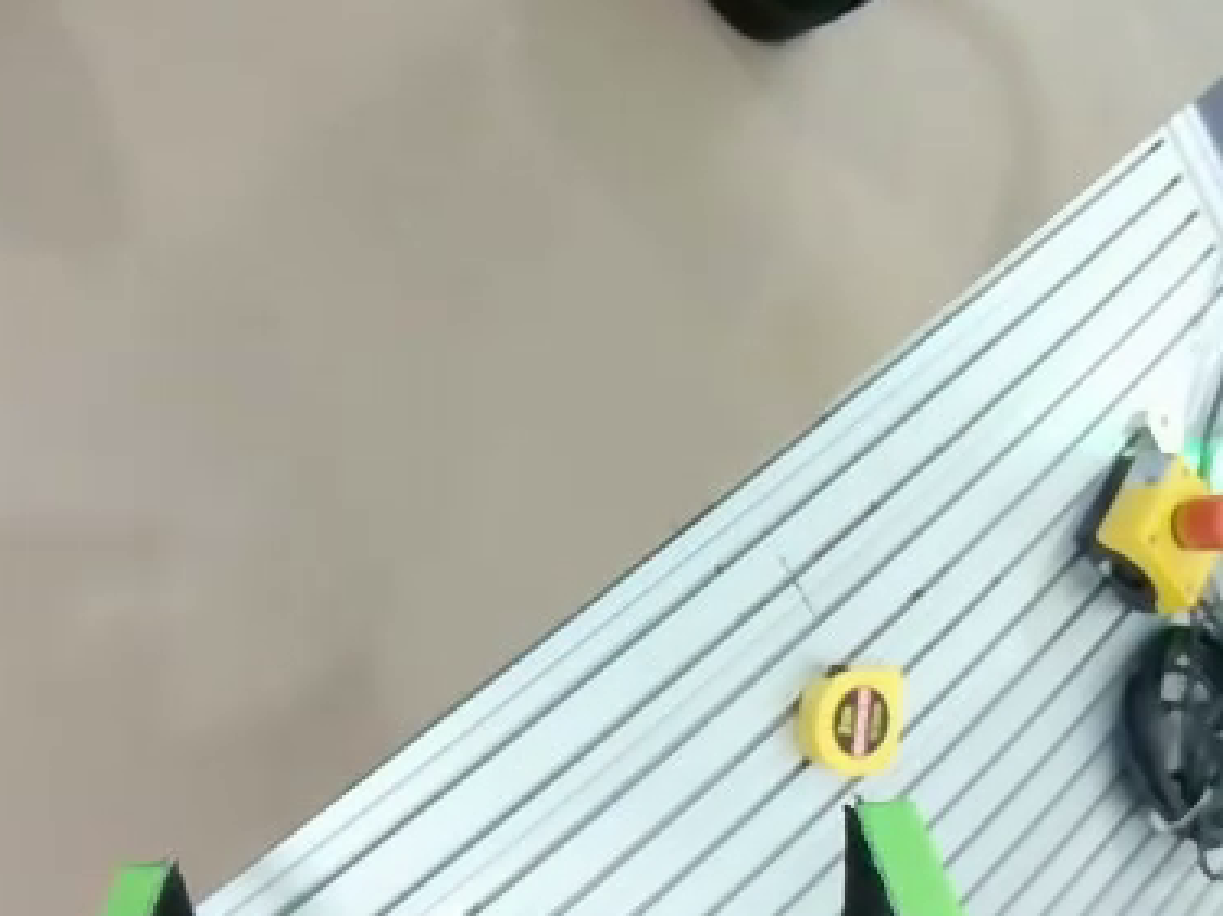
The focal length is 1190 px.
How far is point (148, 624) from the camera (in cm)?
38.4
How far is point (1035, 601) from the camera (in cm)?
69.8
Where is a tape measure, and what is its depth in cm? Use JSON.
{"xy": [849, 712], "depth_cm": 62.2}
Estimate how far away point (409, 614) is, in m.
0.416
